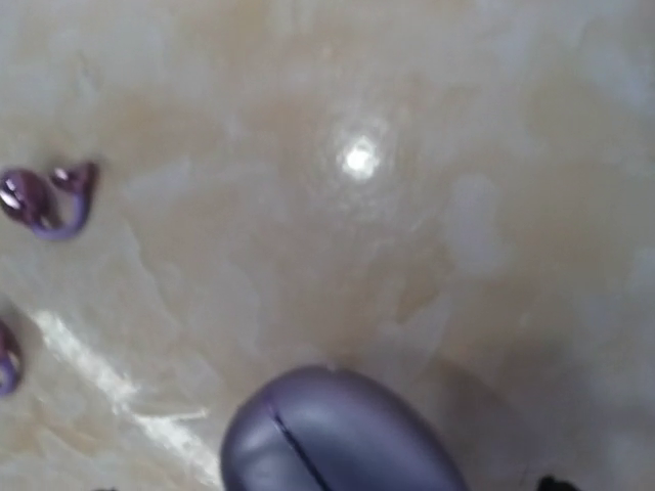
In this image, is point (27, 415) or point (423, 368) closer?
point (423, 368)

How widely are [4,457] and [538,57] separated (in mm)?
204

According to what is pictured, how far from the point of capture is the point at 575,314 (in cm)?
12.1

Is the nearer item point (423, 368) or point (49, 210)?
point (423, 368)

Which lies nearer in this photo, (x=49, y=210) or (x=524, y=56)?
(x=524, y=56)

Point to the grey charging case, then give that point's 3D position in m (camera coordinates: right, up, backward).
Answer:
(338, 435), at (0.003, -0.039, -0.105)

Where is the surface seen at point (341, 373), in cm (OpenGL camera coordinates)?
(0.4, -2.9, -11.7)

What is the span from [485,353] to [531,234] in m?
0.032

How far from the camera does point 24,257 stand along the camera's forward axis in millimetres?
154

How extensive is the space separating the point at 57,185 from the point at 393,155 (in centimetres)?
9.9

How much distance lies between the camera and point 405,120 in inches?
5.24

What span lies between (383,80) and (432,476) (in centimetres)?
9.8

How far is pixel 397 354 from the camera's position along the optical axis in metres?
0.129

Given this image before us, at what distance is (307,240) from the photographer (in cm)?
13.6

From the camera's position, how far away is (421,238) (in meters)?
0.130

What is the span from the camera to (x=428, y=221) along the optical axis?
0.426ft

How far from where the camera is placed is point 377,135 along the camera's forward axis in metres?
0.134

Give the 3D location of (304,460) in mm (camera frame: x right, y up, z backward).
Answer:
(-4, -46, -106)
